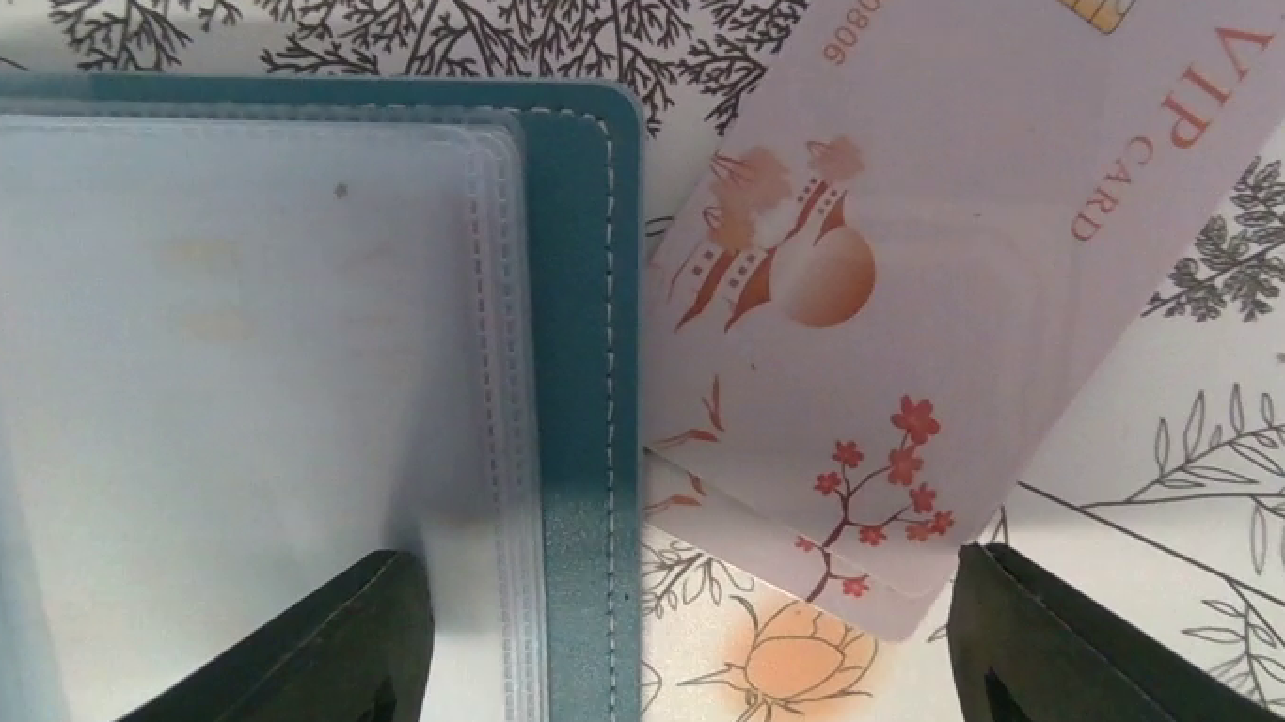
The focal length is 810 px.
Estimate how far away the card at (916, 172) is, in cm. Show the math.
True size ≈ 5.4 cm
Edges: (770, 70), (1127, 321)
Size in pixels = sqrt((1127 - 770)^2 + (321 - 70)^2) = 436 px
Depth = focal length * true size / size in pixels = 810 * 5.4 / 436 = 10.0 cm
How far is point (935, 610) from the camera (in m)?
0.11
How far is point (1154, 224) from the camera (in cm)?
9.7
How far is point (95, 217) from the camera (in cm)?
8.7
